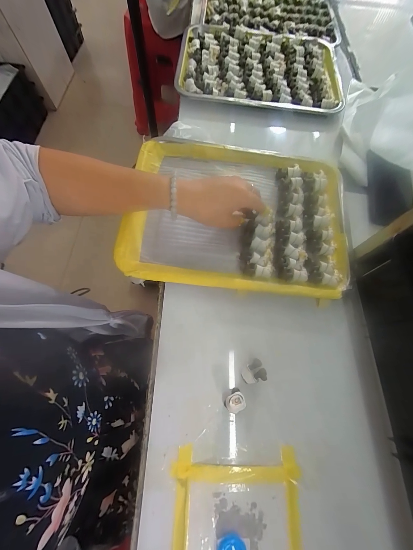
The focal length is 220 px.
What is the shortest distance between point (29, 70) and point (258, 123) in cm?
192.5

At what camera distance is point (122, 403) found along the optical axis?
34.0 centimetres

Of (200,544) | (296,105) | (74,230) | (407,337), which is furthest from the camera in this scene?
(74,230)

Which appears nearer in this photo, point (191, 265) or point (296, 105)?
point (191, 265)

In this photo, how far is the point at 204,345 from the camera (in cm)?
29.3

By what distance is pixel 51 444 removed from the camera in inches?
7.50

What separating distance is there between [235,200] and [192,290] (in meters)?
0.13

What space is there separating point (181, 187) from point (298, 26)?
0.62 metres

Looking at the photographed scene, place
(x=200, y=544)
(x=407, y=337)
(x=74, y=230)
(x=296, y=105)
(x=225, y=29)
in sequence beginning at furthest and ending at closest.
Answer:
(x=74, y=230) > (x=225, y=29) > (x=296, y=105) > (x=407, y=337) > (x=200, y=544)

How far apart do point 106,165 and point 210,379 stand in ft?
1.01

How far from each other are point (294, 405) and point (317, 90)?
596 millimetres

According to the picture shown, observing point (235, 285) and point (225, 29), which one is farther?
point (225, 29)

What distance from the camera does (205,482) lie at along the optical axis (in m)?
0.23

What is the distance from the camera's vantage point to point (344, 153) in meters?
0.42

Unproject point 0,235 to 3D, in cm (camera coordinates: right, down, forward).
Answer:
(-20.2, -3.8, 21.7)

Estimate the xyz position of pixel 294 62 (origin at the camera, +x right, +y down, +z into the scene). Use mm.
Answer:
(192, -460, 486)

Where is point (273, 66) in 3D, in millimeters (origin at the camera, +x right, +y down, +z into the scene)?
(144, -441, 475)

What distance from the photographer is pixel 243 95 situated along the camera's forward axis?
454 millimetres

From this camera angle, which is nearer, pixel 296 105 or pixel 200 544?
pixel 200 544

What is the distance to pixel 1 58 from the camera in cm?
143.4

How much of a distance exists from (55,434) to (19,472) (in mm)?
34

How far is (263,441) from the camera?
250 millimetres

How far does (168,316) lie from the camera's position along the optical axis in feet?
0.98
